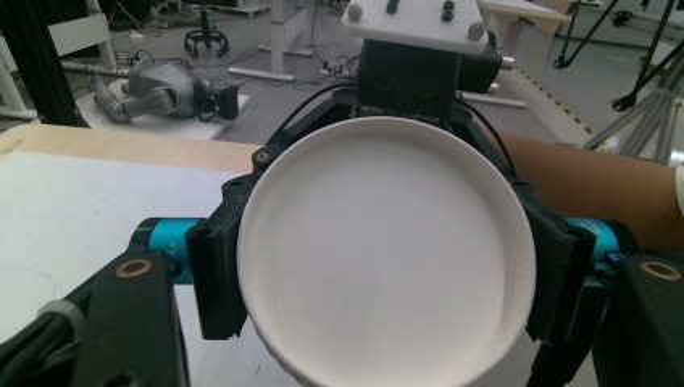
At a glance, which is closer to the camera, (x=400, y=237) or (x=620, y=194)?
(x=400, y=237)

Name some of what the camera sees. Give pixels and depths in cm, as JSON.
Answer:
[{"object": "round white cup", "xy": [387, 242], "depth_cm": 8.3}]

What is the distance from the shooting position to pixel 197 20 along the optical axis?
3.544 meters

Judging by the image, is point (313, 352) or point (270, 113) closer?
point (313, 352)

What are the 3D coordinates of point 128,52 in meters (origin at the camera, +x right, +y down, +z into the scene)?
(-1.648, -1.084, 2.672)

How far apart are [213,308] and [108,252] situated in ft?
1.120

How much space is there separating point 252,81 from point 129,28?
1651mm

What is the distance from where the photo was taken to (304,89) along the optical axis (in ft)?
8.320

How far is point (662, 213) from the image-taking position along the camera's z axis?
0.300 meters

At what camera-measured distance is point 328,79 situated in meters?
2.748

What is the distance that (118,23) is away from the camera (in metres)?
3.202

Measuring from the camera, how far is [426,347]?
0.074 metres

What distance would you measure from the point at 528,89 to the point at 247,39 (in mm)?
2577

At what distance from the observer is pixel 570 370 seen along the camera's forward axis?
84 millimetres

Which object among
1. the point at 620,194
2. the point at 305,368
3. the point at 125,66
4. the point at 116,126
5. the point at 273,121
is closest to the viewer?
the point at 305,368

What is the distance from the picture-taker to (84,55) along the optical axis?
7.929 feet

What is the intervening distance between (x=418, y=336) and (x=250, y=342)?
0.252 metres

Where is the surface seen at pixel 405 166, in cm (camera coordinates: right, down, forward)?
(1.6, -0.7, 8.8)
